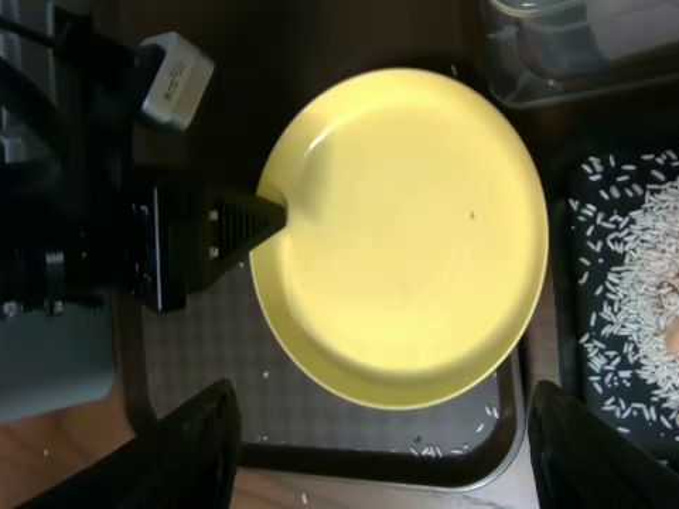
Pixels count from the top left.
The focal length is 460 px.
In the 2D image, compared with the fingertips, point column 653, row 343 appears higher.
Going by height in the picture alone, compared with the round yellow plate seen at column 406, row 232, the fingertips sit lower.
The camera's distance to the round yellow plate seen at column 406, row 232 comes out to 271 mm.
